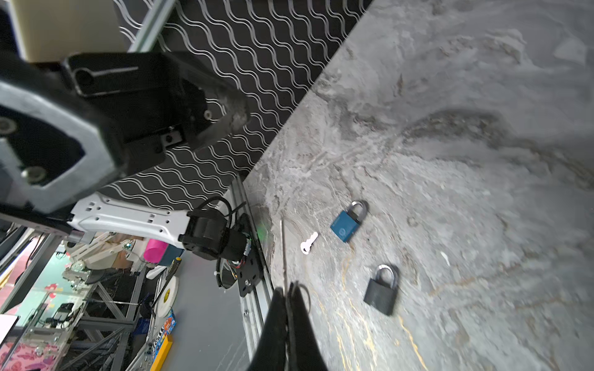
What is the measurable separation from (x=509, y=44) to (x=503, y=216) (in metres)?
0.22

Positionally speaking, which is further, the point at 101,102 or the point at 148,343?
the point at 148,343

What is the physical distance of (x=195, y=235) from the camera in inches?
15.72

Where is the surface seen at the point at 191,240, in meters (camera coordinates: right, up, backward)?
(-0.179, -0.105, -0.392)

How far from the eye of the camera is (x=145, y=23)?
18.31 inches

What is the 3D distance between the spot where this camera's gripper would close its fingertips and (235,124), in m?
0.09

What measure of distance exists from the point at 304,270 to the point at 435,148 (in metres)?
0.27

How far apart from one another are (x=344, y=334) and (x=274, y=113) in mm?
588

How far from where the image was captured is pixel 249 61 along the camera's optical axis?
595mm

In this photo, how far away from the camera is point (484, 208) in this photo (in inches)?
8.63

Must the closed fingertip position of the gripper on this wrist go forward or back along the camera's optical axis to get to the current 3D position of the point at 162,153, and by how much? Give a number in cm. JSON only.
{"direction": "forward", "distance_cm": 6.0}

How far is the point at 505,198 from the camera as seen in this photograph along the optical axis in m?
0.21

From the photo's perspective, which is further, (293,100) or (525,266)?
(293,100)

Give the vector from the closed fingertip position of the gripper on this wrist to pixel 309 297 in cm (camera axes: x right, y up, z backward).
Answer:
(3.7, -12.2, -23.3)

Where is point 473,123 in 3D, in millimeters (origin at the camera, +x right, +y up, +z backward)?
(235, 67, -260)

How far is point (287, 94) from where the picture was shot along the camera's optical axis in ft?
2.21

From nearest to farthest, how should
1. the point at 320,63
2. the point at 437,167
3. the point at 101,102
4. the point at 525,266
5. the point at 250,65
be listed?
the point at 101,102, the point at 525,266, the point at 437,167, the point at 250,65, the point at 320,63

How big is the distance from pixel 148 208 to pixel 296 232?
29.4 cm

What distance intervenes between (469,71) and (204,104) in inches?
14.17

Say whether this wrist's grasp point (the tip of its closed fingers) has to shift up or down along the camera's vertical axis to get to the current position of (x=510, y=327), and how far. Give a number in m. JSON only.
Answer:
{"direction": "down", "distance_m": 0.066}

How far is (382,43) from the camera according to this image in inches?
18.09

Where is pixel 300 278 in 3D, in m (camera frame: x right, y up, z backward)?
(0.023, -0.157, -0.355)

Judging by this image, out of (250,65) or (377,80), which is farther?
(250,65)

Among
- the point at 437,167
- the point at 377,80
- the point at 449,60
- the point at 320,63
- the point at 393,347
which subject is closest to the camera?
the point at 393,347

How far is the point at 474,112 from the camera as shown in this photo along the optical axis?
0.27 meters

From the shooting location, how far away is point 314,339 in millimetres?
65

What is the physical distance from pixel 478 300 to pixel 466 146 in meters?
0.16
